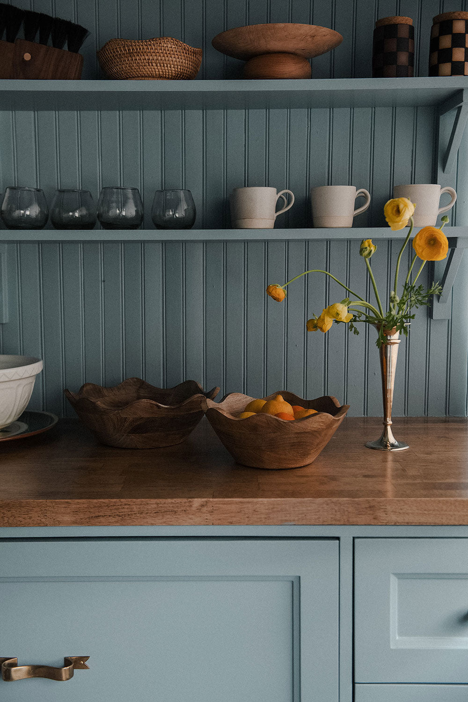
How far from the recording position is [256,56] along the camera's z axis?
1465 mm

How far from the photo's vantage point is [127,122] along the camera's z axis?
165 centimetres

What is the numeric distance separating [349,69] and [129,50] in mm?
611

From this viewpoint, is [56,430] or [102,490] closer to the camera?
[102,490]

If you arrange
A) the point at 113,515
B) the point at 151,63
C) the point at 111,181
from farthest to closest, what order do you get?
the point at 111,181, the point at 151,63, the point at 113,515

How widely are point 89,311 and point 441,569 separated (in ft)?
3.73

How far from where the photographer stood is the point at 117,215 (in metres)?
1.48

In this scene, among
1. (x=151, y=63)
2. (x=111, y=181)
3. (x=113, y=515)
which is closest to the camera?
(x=113, y=515)

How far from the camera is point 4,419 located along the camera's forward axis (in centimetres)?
136

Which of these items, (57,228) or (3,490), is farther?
(57,228)

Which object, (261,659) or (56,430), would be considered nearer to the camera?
(261,659)

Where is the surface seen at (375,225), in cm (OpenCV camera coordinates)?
(40, -35, 166)

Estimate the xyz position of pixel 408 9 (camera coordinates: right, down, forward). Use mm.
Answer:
(477, -934, 1620)

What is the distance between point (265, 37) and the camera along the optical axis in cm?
140

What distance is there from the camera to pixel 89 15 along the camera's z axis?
64.4 inches

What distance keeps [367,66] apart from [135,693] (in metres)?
1.60

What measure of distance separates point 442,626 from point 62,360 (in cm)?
118

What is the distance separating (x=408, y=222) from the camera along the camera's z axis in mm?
1443

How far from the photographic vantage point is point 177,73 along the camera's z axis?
1.44m

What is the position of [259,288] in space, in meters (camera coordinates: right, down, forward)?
(0.07, -0.18, 1.69)

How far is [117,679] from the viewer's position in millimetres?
1068

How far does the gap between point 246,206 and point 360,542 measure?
84 cm

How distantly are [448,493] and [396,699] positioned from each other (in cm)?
38
